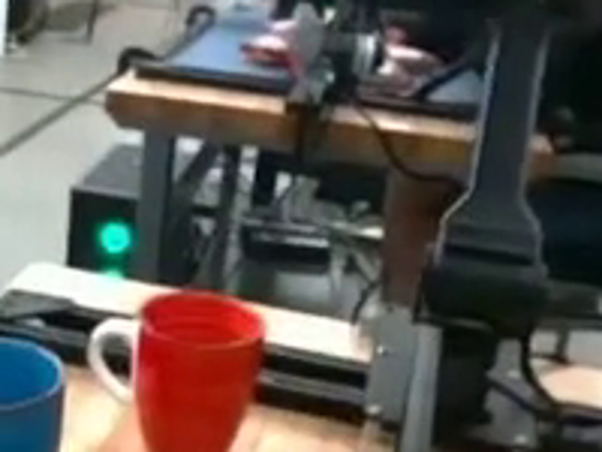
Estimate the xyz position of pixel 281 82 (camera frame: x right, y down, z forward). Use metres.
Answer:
(-0.045, -0.266, 1.915)

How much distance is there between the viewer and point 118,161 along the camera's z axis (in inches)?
99.54

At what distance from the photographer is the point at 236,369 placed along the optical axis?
63.7 cm

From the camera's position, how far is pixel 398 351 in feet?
2.53

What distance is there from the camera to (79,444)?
2.201 feet

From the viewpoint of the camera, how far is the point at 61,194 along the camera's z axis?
3.77 metres

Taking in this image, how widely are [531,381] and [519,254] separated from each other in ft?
0.51

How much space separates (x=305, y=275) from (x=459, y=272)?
7.195 ft

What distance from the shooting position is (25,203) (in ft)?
11.94

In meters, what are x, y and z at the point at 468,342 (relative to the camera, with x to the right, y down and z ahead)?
(0.120, 0.087, 0.742)

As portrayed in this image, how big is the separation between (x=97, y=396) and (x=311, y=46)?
1.35 metres

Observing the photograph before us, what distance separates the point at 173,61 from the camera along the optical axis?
6.462ft

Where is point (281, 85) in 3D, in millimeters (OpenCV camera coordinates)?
(-45, -259, 1907)

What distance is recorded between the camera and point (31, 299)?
0.84m

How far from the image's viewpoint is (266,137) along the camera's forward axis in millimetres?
1809

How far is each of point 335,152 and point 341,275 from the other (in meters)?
1.07
